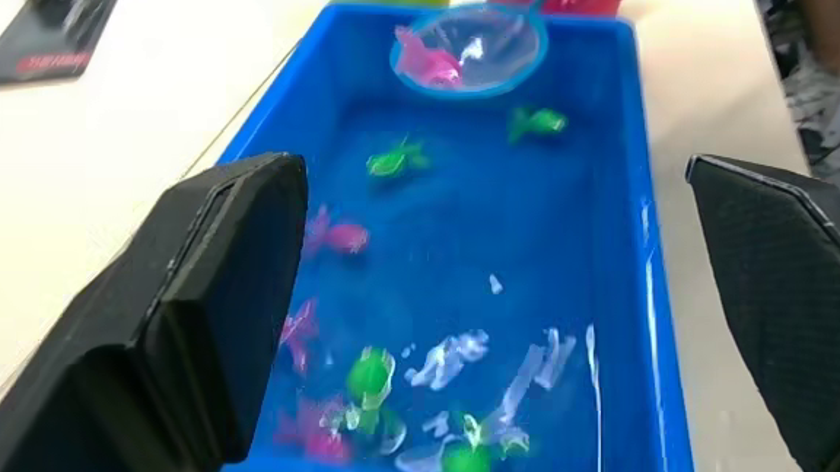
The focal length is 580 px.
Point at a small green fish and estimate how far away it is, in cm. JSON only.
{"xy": [544, 121], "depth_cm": 35.9}
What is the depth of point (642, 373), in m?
0.19
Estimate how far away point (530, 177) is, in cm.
33.6
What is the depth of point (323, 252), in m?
0.30
